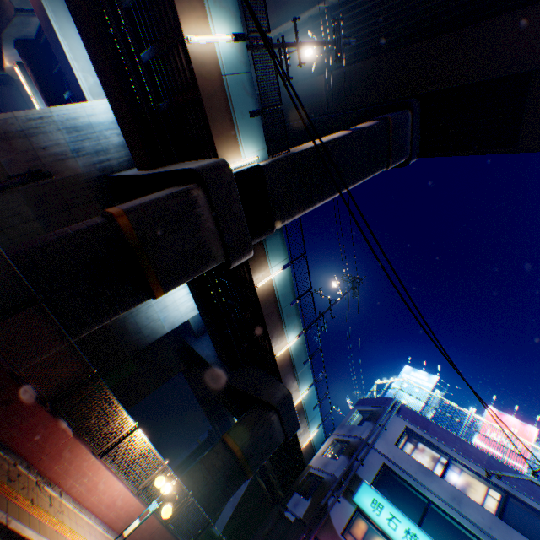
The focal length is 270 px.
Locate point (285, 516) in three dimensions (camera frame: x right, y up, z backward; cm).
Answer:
(98, -1555, -1702)

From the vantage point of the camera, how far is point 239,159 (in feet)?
37.3

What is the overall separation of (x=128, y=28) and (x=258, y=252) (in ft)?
33.3

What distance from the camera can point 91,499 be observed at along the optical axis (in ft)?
26.7

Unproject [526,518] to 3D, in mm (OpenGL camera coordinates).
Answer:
(13286, -12892, -14008)

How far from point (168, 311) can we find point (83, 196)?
9.42 m

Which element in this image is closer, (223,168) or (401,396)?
(223,168)

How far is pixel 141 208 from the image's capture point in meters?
8.69

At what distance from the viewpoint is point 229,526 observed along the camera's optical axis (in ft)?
117

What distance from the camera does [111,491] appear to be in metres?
8.54

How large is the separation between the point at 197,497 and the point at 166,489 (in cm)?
738

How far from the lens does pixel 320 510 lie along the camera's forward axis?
15.3m

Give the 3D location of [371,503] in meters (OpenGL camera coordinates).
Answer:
(5.73, -13.16, -15.23)

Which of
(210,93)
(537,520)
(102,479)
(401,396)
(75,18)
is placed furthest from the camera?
(401,396)

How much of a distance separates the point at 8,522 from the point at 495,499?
2136cm

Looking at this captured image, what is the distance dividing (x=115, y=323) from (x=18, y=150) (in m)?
10.8

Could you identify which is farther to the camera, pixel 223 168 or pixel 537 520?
pixel 537 520

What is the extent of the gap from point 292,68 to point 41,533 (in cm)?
3108

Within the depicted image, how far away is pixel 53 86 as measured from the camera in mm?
21438

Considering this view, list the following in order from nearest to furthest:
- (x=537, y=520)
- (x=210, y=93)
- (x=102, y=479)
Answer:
(x=102, y=479) → (x=210, y=93) → (x=537, y=520)

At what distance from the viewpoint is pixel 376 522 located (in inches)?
570

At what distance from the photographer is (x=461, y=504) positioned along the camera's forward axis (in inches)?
571

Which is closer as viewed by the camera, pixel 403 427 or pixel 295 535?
pixel 295 535
